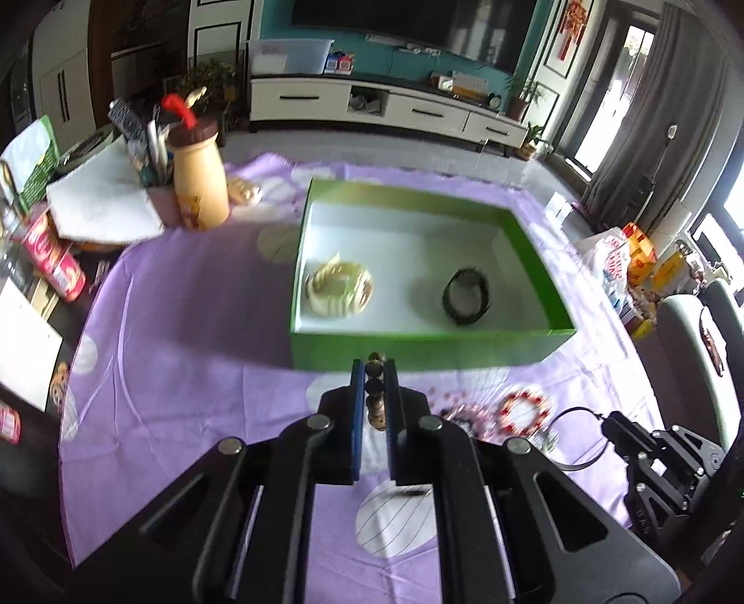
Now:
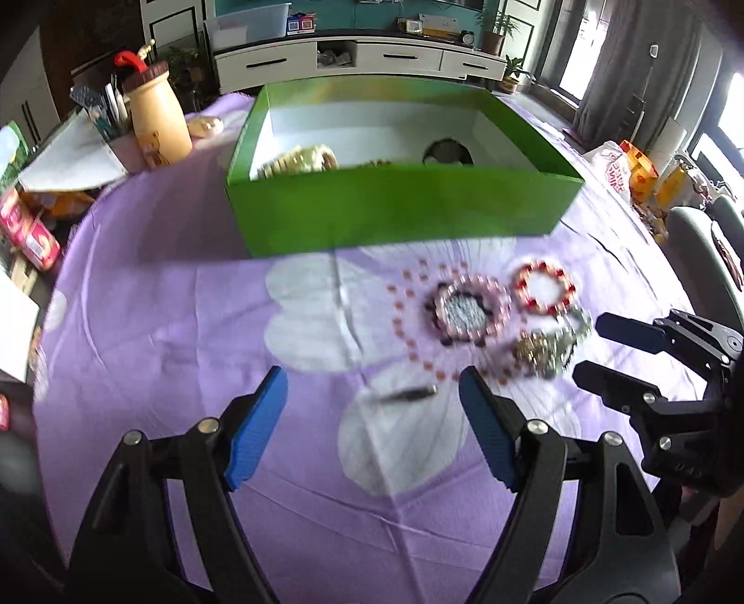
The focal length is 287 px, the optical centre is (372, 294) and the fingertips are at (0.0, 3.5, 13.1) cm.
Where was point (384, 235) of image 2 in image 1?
[405, 365]
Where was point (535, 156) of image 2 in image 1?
[541, 294]
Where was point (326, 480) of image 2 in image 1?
[344, 545]
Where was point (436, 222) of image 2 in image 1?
[447, 360]
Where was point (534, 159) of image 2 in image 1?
[540, 296]
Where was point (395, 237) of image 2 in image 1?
[413, 367]
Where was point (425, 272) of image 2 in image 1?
[432, 401]
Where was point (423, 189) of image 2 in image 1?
[445, 349]
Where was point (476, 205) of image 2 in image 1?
[482, 352]
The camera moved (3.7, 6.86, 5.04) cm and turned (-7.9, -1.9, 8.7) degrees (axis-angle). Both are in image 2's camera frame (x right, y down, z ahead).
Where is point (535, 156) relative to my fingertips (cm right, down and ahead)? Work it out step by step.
Match in image 1: (541, 294)
Lens distortion: too large to triangulate
Depth by eye ≈ 23.3 cm
Right of the camera ≈ 16.7 cm
Down from the camera ≈ -14.1 cm
From the fingertips = (right, down, depth) - fingertips = (16.7, -14.1, 23.3) - (0.0, 3.5, 13.1) = (16.7, -17.6, 10.2) cm
Between the fingers? no
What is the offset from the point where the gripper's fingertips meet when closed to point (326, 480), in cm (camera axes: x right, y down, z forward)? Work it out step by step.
Match in image 1: (344, 545)
Lens distortion: too large to triangulate
Depth by eye ≈ 13.0 cm
Right of the camera ≈ -2.5 cm
Down from the camera ≈ 10.1 cm
From the fingertips = (right, down, depth) - fingertips = (-2.5, 10.1, 13.0) - (0.0, 3.5, 13.1) = (-2.5, 6.6, -0.1) cm
Between the fingers? no
